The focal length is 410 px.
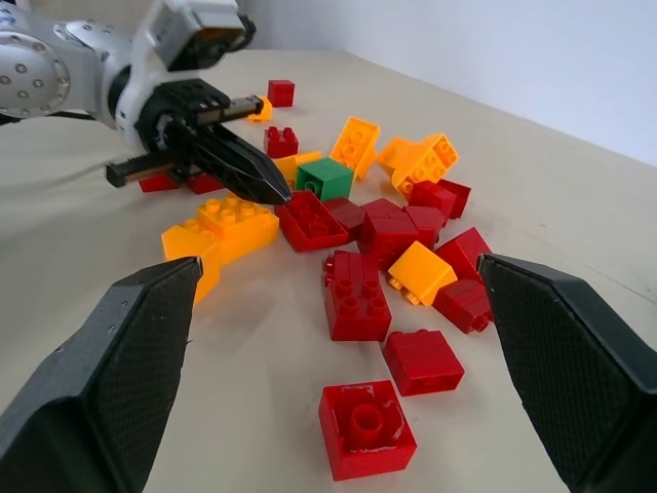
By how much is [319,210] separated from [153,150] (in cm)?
11.7

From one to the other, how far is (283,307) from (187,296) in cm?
14.9

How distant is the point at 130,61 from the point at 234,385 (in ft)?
0.706

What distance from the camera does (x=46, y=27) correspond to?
0.809ft

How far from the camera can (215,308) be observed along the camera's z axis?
0.752ft

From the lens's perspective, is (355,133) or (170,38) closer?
(170,38)

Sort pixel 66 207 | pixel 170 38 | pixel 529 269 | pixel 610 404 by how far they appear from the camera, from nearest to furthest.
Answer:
pixel 610 404
pixel 529 269
pixel 170 38
pixel 66 207

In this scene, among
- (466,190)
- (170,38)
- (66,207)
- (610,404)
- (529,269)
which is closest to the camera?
(610,404)

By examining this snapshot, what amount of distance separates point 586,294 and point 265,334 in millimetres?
172

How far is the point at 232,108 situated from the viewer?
10.66 inches

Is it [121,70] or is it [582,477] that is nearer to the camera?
[582,477]

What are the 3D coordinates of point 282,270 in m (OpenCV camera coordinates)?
(-0.027, 0.018, 0.265)

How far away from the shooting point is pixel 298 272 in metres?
0.266

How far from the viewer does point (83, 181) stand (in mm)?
319

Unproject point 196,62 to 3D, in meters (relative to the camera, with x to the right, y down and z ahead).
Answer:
(-0.079, -0.112, 0.248)

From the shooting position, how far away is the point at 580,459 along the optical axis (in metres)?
0.067

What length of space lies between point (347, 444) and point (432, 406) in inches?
2.31

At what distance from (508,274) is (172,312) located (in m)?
0.072

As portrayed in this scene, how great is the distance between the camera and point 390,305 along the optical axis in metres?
0.254

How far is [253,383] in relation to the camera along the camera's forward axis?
194 mm

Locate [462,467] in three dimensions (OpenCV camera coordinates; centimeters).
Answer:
(6.0, 9.7, 17.3)

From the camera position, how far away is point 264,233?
0.276m

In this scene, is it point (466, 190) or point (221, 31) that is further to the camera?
point (466, 190)
